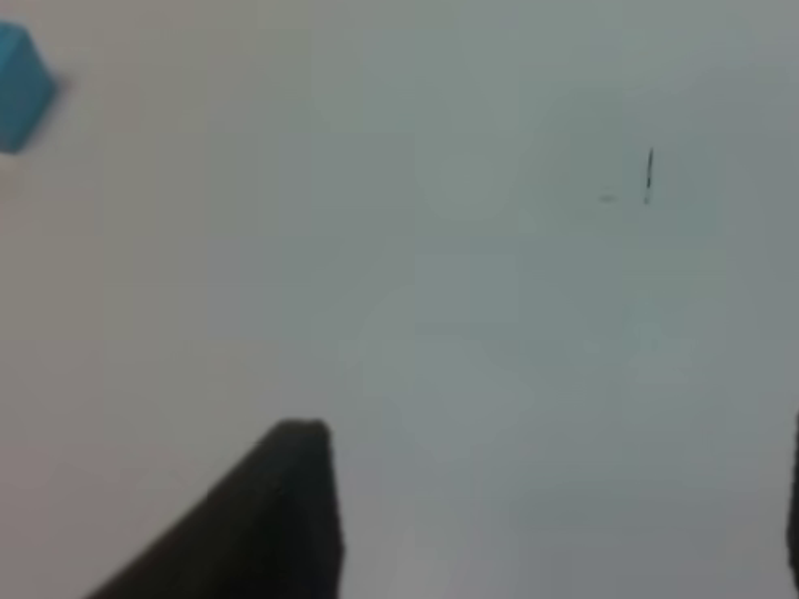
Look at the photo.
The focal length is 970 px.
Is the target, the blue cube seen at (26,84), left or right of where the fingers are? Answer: I'd say left.
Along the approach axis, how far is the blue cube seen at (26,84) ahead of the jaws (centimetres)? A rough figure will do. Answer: The blue cube seen at (26,84): 33 cm.
